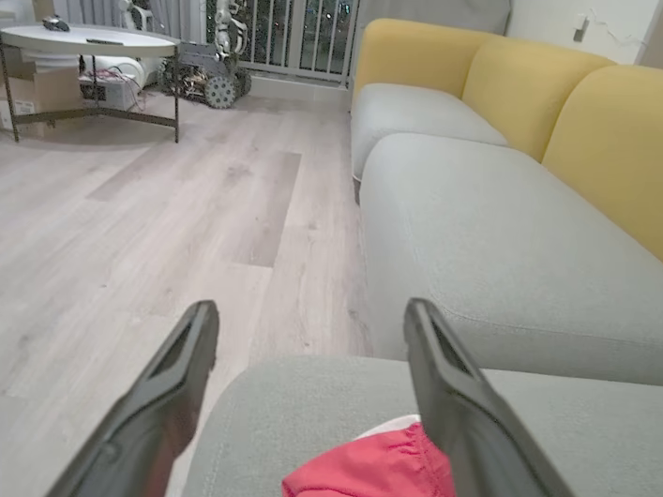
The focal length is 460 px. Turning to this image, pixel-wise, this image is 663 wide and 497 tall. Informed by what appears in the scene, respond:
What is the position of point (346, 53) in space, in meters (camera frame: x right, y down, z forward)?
(0.120, -1.558, 3.750)

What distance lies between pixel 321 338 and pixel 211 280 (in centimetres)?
37.0

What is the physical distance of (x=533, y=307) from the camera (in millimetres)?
764

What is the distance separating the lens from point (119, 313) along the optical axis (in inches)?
44.66

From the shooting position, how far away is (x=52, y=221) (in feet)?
4.863

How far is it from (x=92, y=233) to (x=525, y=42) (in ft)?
6.641

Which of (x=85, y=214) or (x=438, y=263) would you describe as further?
(x=85, y=214)

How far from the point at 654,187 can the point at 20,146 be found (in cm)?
233.7

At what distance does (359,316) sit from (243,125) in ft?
6.250

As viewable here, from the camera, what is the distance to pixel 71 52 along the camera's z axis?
1952 millimetres

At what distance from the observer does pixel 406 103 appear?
84.22 inches

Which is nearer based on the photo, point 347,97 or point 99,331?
point 99,331

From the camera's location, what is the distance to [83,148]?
210.0 centimetres

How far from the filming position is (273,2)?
3656 millimetres

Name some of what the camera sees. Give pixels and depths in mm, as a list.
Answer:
- round white table (86, 41): 1989 mm

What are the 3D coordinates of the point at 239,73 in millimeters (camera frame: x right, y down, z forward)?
(-674, -1282, 3395)

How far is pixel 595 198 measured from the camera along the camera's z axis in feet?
4.389

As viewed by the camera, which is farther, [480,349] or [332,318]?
[332,318]
